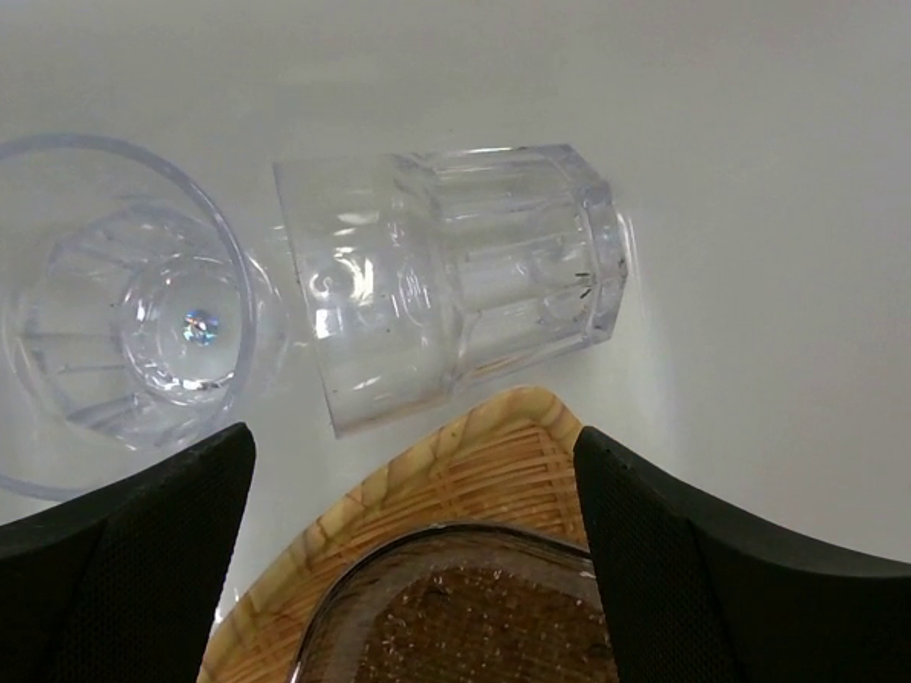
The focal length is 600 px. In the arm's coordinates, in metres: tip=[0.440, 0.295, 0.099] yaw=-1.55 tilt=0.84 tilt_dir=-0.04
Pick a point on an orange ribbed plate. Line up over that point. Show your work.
Orange ribbed plate: pixel (437, 479)
Going straight down, the gripper lands at: (407, 409)
Offset right in the image ≈ 0.010 m
Offset up in the image ≈ -0.020 m
Image right, in the arm's axes = (cos(yaw), sin(yaw)) = (cos(-1.55), sin(-1.55)) = (0.021, -1.000)
Image up, in the arm's axes = (-sin(yaw), cos(yaw)) = (1.000, 0.021)
Move = offset right * image right + offset up * image up = 0.010 * (0.021, -1.000) + (-0.020) * (1.000, 0.021) = (-0.020, -0.010) m
New position = tip + move = (0.440, 0.295) + (-0.020, -0.010) = (0.420, 0.285) m
Distance to move = sqrt((-0.020)^2 + (-0.010)^2) = 0.022 m
Lined up to begin with (within 0.02 m)? 0.022 >= 0.02, so no
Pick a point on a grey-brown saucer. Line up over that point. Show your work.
Grey-brown saucer: pixel (460, 644)
Going straight down, the gripper lands at: (407, 409)
Offset right in the image ≈ 0.017 m
Offset up in the image ≈ -0.078 m
Image right, in the arm's axes = (cos(yaw), sin(yaw)) = (cos(-1.55), sin(-1.55)) = (0.021, -1.000)
Image up, in the arm's axes = (-sin(yaw), cos(yaw)) = (1.000, 0.021)
Move = offset right * image right + offset up * image up = 0.017 * (0.021, -1.000) + (-0.078) * (1.000, 0.021) = (-0.078, -0.019) m
New position = tip + move = (0.440, 0.295) + (-0.078, -0.019) = (0.362, 0.276) m
Distance to move = sqrt((-0.078)^2 + (-0.019)^2) = 0.080 m
Lined up to begin with (within 0.02 m)? 0.080 >= 0.02, so no
